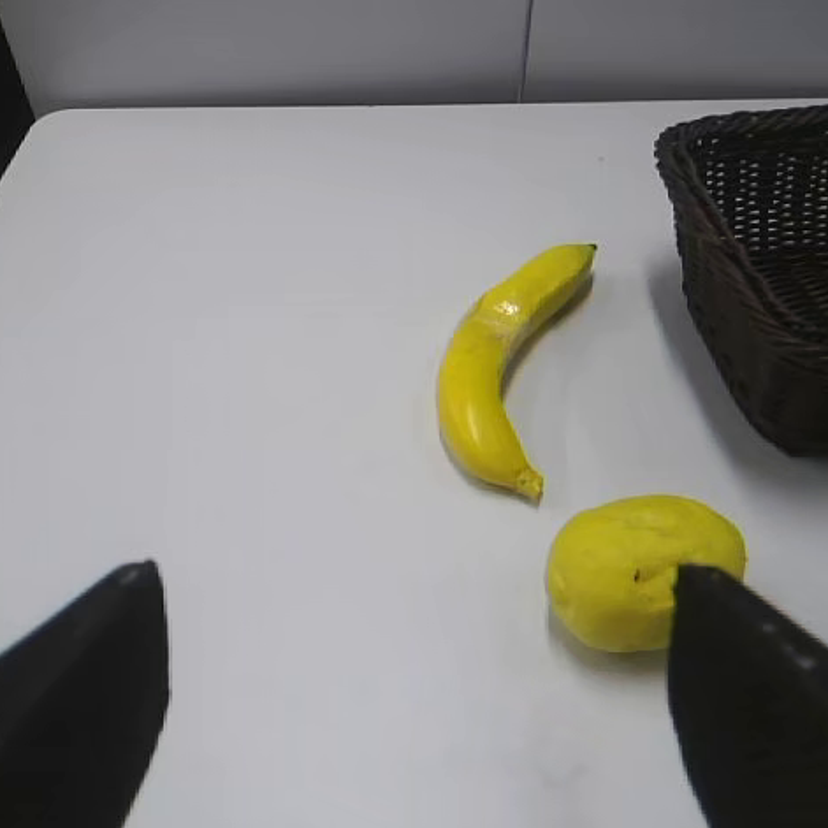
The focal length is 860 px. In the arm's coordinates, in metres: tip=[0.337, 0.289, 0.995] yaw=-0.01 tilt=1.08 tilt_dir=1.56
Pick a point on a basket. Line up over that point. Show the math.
Basket: at (818, 350)
Where the gripper would land: below the image
Error right in the image ~ 0.180 m
Error up in the image ~ 0.215 m
Image right, in the arm's axes = (cos(yaw), sin(yaw)) = (cos(-0.01), sin(-0.01)) = (1.000, -0.010)
Image up, in the arm's axes = (-sin(yaw), cos(yaw)) = (0.010, 1.000)
Move = error right * image right + error up * image up = 0.180 * (1.000, -0.010) + 0.215 * (0.010, 1.000) = (0.182, 0.213) m
Goal = tip + move = (0.337, 0.289) + (0.182, 0.213) = (0.519, 0.502) m
Length of the move = sqrt(0.182**2 + 0.213**2) = 0.280 m
Lined up to begin with (within 0.02 m)? 0.280 >= 0.02, so no
